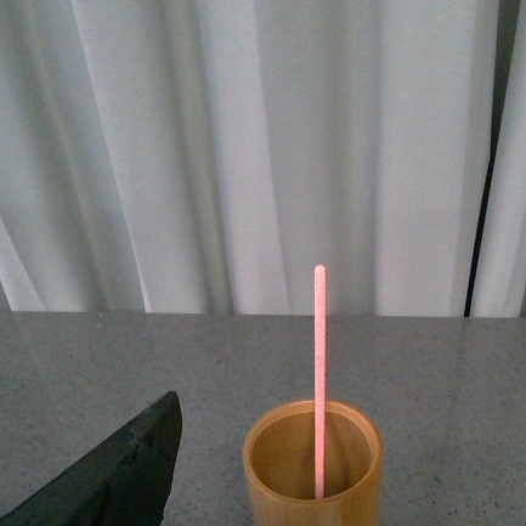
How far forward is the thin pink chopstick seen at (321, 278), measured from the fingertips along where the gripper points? 185 mm.
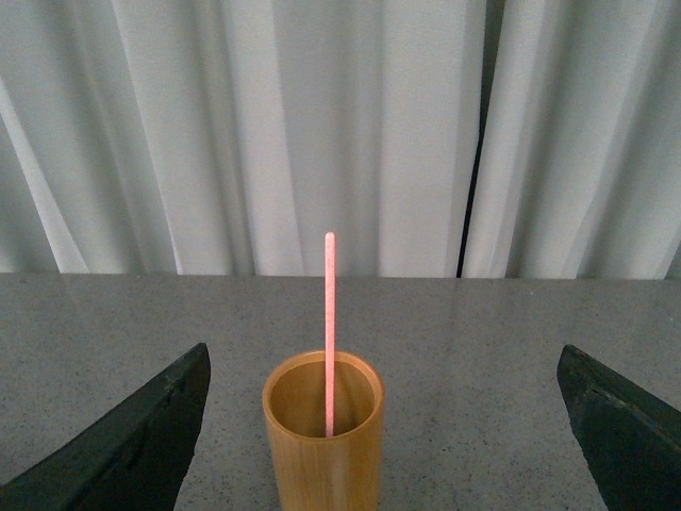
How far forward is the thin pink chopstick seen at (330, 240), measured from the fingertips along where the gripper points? 188 mm.
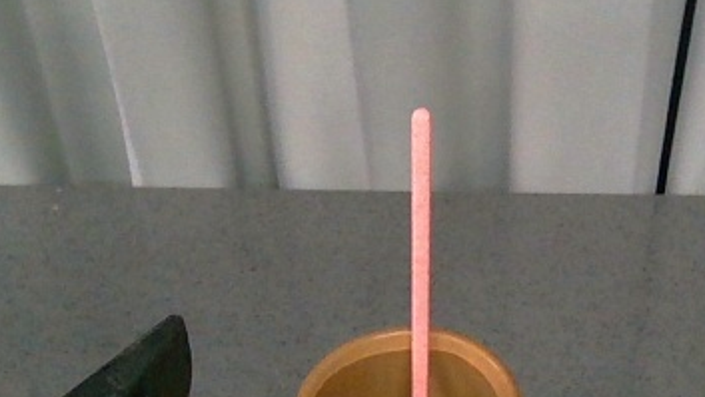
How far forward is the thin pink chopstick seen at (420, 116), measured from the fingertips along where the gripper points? 189 mm.
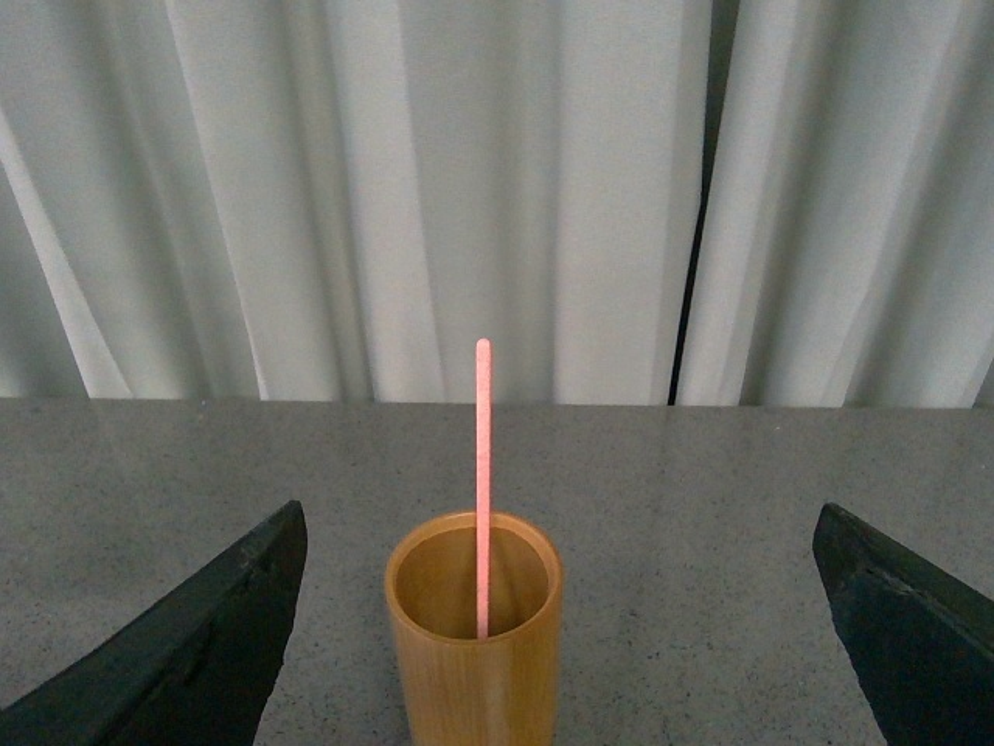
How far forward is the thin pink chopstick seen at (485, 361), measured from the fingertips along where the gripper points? 184 mm.
